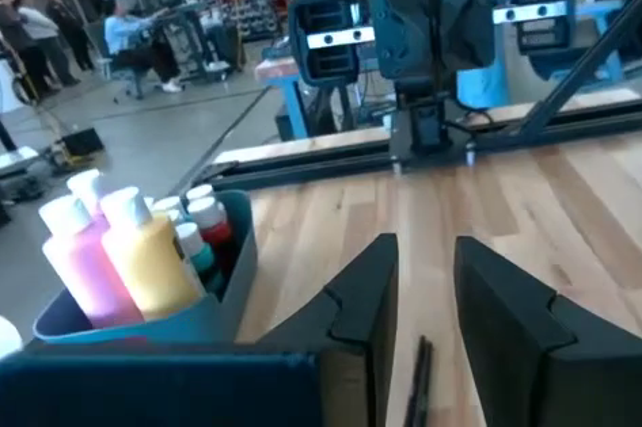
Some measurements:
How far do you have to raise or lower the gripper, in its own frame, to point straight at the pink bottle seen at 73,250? down 10.0 cm
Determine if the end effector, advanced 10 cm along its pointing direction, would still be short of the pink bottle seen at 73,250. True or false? true
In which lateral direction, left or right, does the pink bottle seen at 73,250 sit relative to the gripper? left
